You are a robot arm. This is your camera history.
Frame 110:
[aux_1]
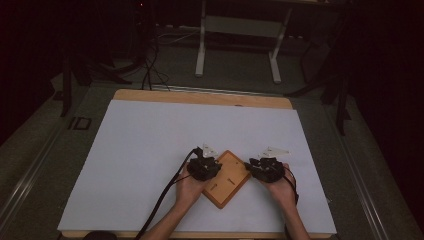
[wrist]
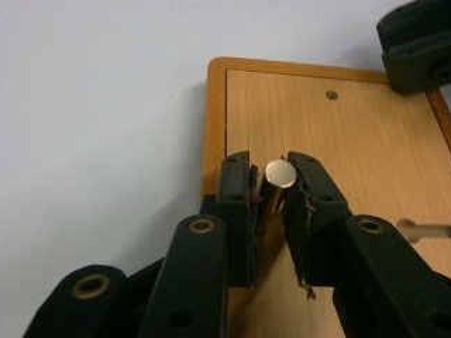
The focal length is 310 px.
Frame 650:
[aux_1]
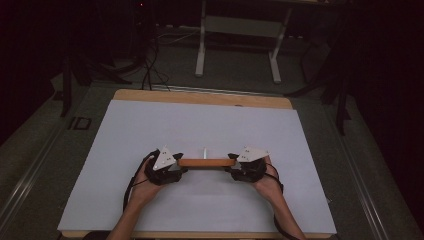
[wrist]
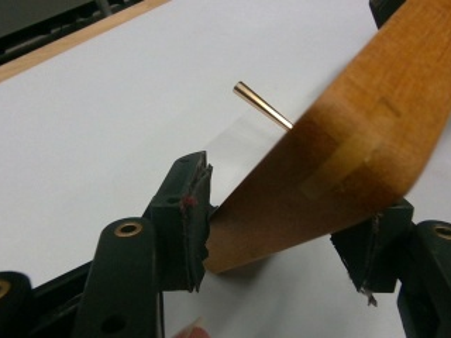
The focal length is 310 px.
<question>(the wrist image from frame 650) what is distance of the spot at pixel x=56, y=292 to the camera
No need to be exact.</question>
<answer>About 6 cm.</answer>
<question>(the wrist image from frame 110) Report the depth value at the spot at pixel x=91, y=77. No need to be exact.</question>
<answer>About 16 cm.</answer>
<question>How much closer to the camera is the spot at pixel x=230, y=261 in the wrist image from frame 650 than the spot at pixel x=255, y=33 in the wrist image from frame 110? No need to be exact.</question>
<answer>8 cm.</answer>
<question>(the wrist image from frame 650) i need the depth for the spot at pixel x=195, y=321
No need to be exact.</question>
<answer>About 13 cm.</answer>
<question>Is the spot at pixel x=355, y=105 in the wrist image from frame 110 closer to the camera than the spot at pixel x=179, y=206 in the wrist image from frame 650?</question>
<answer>No.</answer>
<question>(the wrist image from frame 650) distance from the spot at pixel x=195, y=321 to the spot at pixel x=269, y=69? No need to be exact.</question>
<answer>About 21 cm.</answer>
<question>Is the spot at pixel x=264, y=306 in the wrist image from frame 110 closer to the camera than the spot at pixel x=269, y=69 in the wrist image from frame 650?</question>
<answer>Yes.</answer>
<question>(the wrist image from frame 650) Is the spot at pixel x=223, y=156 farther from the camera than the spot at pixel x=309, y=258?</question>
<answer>Yes.</answer>
